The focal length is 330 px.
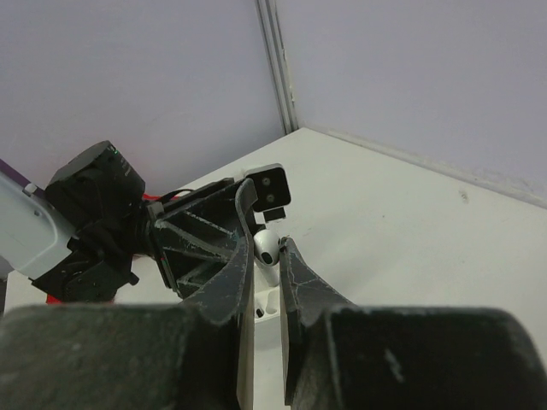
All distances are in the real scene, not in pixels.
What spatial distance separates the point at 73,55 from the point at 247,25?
35.3 cm

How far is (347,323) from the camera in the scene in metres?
0.034

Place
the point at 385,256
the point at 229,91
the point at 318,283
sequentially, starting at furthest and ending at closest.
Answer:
the point at 229,91
the point at 385,256
the point at 318,283

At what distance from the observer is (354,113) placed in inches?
26.70

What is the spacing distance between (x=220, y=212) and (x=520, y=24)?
0.402 metres

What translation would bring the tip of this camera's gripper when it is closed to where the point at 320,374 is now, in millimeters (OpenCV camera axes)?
(7, 0, -116)

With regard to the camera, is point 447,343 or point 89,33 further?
point 89,33

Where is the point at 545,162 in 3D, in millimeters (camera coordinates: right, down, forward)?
(349, -56, 423)

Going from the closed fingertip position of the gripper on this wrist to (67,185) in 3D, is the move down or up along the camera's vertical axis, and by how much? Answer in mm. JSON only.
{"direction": "up", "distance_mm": 34}

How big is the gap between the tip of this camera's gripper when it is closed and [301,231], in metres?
0.379

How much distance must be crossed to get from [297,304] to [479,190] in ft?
1.745

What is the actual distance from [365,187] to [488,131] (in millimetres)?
197

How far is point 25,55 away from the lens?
1.795 ft

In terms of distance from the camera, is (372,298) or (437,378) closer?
(437,378)

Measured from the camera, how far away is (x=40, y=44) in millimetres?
552

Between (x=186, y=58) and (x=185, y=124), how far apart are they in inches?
5.33

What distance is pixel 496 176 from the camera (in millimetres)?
487

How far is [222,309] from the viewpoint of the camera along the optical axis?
0.072m

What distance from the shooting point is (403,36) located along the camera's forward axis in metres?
0.503

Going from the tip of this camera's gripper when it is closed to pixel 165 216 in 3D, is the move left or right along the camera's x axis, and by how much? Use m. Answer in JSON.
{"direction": "left", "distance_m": 0.076}

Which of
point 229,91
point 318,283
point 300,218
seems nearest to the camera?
point 318,283

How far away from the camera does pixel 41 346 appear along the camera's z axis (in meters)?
0.032

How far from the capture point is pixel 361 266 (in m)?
0.439

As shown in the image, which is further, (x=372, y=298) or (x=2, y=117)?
(x=2, y=117)

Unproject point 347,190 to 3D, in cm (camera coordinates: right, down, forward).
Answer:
(13.0, -2.7, 58.7)

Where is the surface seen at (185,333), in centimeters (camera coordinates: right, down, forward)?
(-0.9, 1.3, 3.3)

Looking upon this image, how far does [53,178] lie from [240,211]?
0.173 meters
